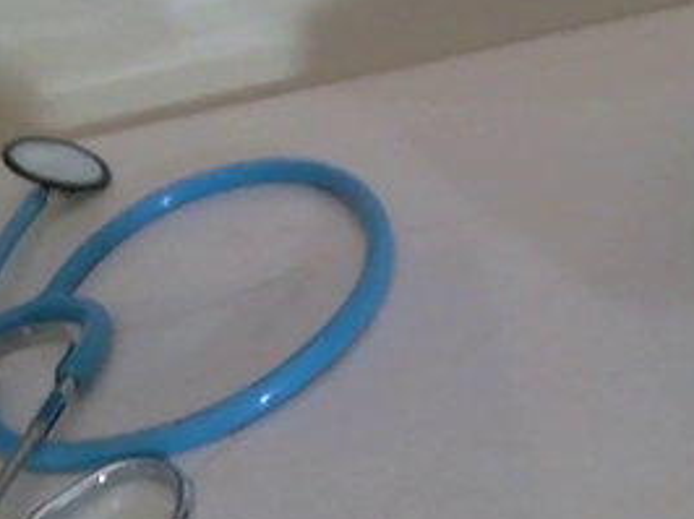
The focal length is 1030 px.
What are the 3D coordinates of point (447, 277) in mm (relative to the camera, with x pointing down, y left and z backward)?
(6, -31, -320)

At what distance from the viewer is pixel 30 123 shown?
0.55 m

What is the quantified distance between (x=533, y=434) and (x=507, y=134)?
162 mm

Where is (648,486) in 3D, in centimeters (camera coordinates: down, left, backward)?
(5.1, -6.8, -22.8)

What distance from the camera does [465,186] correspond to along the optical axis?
364mm

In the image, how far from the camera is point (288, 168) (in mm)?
402

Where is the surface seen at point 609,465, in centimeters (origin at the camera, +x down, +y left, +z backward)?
(4.8, -6.1, -23.6)

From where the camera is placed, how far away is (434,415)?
268 millimetres

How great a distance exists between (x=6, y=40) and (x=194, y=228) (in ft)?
0.64

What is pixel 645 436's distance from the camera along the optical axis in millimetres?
240

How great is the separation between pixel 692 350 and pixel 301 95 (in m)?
0.26

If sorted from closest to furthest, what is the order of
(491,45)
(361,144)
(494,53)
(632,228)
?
1. (632,228)
2. (361,144)
3. (494,53)
4. (491,45)

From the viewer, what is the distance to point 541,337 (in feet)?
0.93

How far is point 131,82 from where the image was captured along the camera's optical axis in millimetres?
527

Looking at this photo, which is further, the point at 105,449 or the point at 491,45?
the point at 491,45

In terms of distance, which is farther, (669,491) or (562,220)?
(562,220)

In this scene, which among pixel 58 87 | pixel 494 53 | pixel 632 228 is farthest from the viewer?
pixel 58 87

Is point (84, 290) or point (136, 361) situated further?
point (84, 290)

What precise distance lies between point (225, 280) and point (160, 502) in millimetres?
104

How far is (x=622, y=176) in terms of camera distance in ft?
1.12

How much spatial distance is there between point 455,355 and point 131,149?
244 mm

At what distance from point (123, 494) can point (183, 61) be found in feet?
0.95

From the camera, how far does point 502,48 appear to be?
0.45 meters
